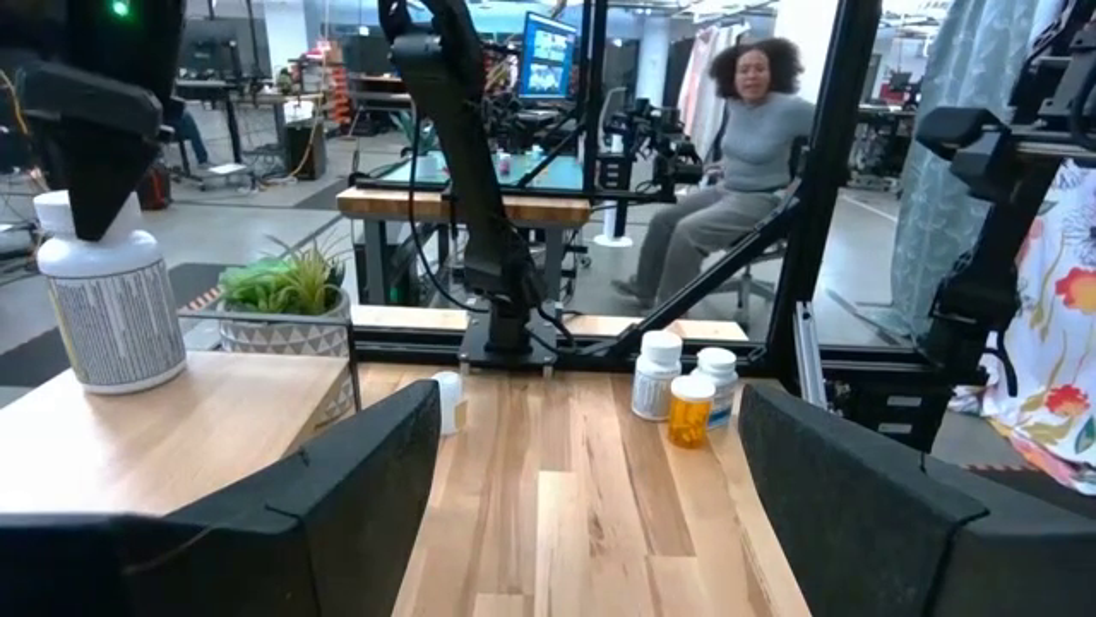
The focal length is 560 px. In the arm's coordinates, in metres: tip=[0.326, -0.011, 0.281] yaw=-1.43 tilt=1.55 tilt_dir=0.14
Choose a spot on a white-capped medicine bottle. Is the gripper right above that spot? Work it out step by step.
White-capped medicine bottle: pixel (108, 281)
Where the gripper would land: below the image
Error right in the image: about -0.290 m
Error up in the image: about 0.237 m
Image right, in the arm's axes = (cos(yaw), sin(yaw)) = (cos(-1.43), sin(-1.43)) = (0.140, -0.990)
Image up, in the arm's axes = (-sin(yaw), cos(yaw)) = (0.990, 0.140)
Move = error right * image right + error up * image up = -0.290 * (0.140, -0.990) + 0.237 * (0.990, 0.140) = (0.194, 0.320) m
Target = tip + move = (0.326, -0.011) + (0.194, 0.320) = (0.520, 0.309) m
Distance to move = sqrt(0.194^2 + 0.320^2) = 0.374 m
Lined up (within 0.02 m)? 0.374 >= 0.02, so no
